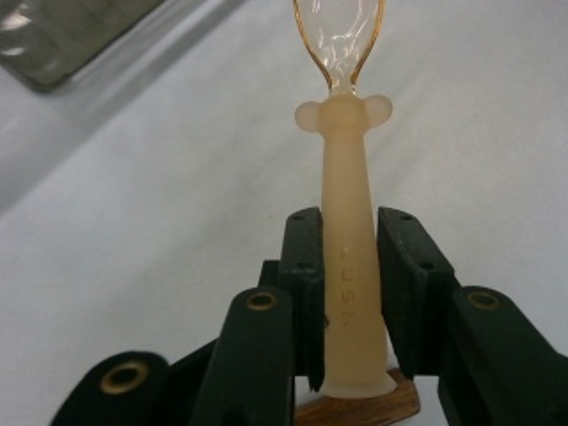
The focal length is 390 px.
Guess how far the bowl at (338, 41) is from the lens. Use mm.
Approximately 97 mm.
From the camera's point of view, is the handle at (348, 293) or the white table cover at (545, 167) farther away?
The white table cover.
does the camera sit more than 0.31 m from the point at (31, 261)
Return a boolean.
False
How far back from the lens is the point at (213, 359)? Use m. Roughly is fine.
Approximately 0.06 m.
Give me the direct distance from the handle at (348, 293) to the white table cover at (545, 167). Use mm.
Approximately 133 mm.
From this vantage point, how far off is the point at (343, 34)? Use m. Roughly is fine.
Approximately 0.10 m.
